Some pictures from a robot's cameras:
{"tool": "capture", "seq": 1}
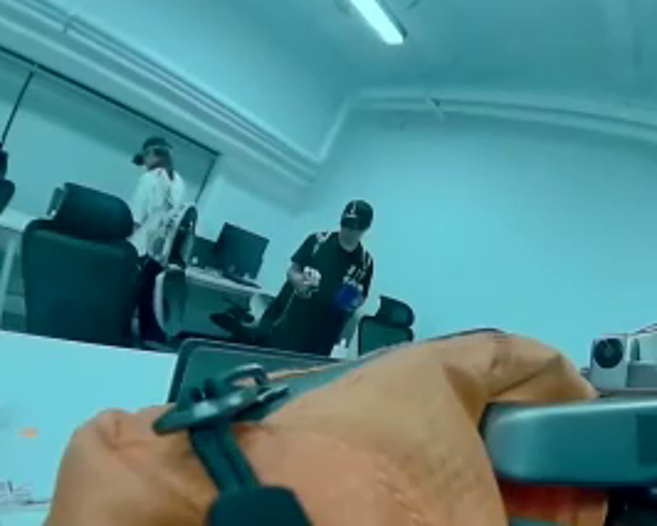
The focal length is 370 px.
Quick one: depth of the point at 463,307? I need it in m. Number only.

2.45

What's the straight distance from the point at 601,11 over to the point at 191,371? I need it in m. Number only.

2.75

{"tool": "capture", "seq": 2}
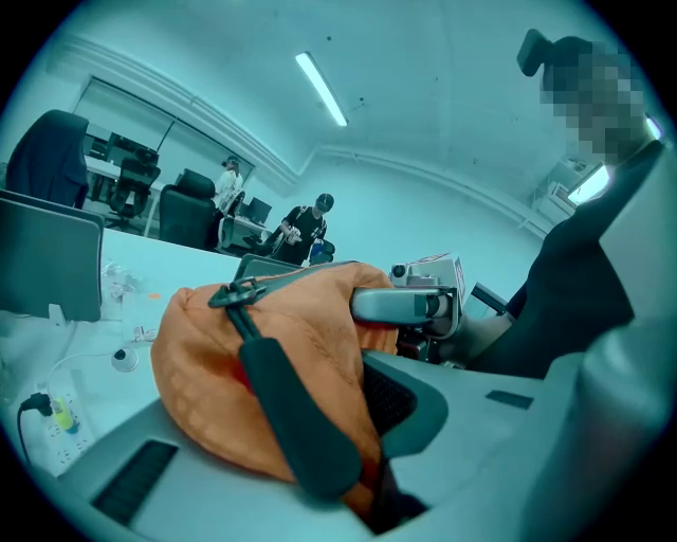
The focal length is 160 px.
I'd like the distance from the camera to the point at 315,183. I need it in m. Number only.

2.91

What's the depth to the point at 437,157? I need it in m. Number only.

1.94

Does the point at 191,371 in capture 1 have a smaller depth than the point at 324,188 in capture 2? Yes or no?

yes

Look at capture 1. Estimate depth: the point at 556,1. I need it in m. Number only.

1.90

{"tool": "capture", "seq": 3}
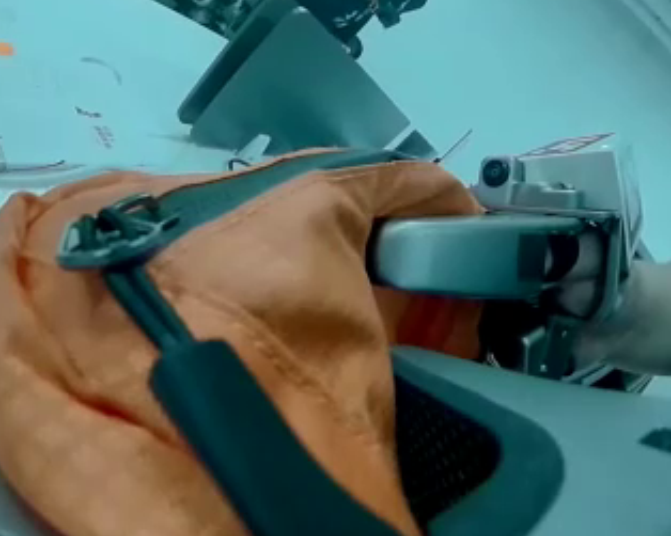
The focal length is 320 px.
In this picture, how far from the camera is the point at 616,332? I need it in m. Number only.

0.17

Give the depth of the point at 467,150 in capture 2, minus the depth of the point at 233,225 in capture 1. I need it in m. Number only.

-2.04

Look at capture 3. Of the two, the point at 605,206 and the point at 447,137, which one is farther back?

point at 447,137

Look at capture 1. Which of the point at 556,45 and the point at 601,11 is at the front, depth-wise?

point at 601,11

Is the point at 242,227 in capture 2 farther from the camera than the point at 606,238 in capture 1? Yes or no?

yes

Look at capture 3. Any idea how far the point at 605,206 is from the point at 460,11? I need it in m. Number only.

2.52

